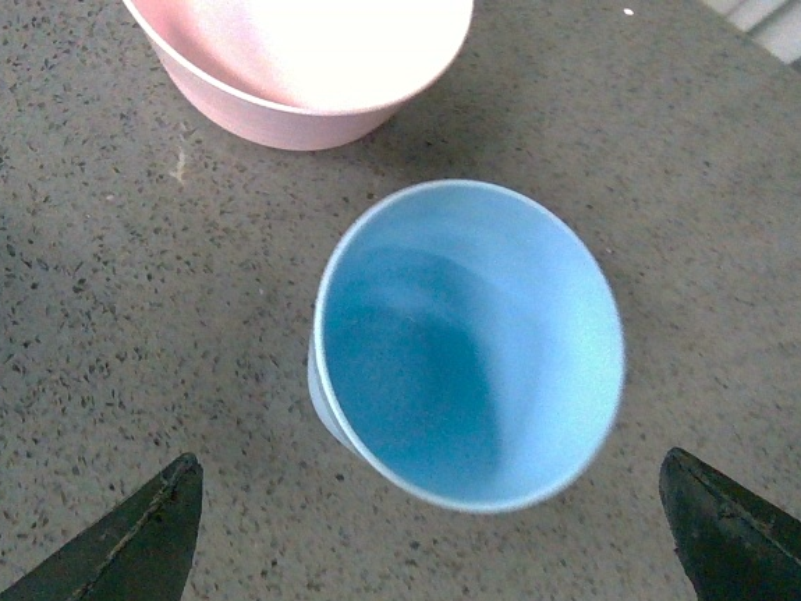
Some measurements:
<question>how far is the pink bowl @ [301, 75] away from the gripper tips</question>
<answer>About 0.17 metres.</answer>
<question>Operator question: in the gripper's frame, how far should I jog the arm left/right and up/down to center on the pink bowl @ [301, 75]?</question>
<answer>Left 0.04 metres, up 0.05 metres.</answer>
